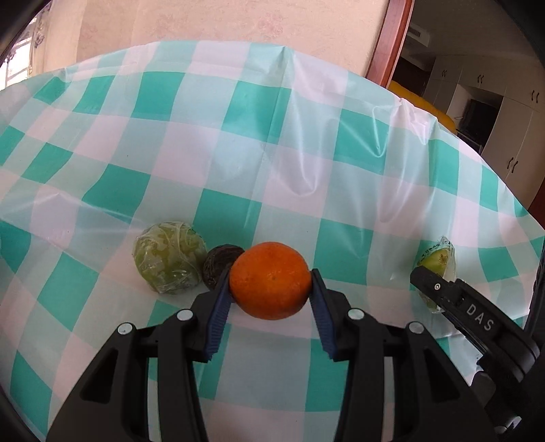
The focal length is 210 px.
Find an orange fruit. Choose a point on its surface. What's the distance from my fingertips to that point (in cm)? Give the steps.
Where the fingertips would meet: pixel (271, 278), depth ~ 13.1 cm
Orange fruit: pixel (269, 278), depth ~ 9.9 cm
Ahead = object depth - fingertip depth = 9.9 - 13.1 = -3.2 cm
Right of the fingertips ~ -0.1 cm
Down from the fingertips ~ -0.8 cm
Straight-line distance = sqrt(ahead**2 + right**2 + down**2) = sqrt((-3.2)**2 + (-0.1)**2 + (-0.8)**2) = 3.3 cm
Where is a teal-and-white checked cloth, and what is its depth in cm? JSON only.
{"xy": [250, 143], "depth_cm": 18.5}
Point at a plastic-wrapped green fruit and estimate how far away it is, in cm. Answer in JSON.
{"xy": [169, 254], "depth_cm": 12.6}
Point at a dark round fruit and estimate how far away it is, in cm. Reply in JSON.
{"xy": [222, 257], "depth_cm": 13.8}
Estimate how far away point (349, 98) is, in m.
0.17
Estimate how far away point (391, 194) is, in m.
0.19
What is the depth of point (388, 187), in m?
0.19
